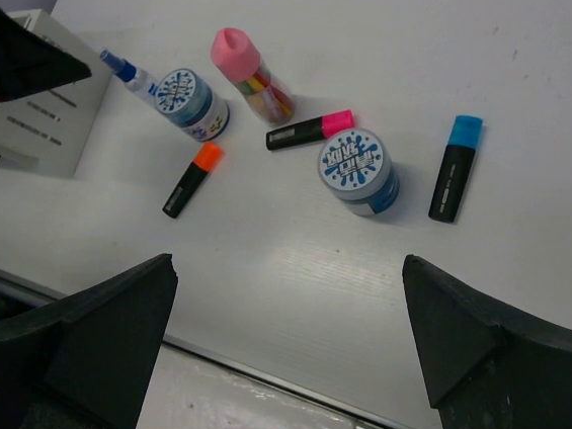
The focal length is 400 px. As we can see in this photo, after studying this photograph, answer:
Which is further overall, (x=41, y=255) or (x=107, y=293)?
(x=41, y=255)

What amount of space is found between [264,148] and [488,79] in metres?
0.25

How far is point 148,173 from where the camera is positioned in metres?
0.55

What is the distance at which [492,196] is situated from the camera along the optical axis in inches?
14.02

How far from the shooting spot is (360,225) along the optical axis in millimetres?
402

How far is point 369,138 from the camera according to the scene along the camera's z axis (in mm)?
350

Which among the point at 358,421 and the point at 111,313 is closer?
the point at 111,313

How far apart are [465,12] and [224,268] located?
0.39m

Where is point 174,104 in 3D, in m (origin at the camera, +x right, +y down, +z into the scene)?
(-0.129, -0.128, 0.466)

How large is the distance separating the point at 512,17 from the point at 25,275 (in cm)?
71.2

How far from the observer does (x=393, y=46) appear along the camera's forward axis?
17.58 inches

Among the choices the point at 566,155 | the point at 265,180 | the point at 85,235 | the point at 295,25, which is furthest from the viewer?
the point at 85,235

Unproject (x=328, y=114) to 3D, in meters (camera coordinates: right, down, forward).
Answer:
(0.048, -0.111, 0.440)

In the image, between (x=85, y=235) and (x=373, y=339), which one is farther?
(x=85, y=235)

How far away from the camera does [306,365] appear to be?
1.262ft

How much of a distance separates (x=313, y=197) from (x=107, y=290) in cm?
33.9

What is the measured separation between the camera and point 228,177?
491 millimetres

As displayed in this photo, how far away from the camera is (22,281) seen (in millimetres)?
594

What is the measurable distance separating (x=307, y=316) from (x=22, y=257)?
1.543 feet

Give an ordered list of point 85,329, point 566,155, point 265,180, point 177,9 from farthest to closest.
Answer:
point 177,9, point 265,180, point 566,155, point 85,329

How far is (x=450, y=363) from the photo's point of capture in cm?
10.0

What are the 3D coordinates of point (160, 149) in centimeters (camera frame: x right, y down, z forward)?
(-17.3, -9.0, 55.4)

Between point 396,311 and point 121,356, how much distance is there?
299mm
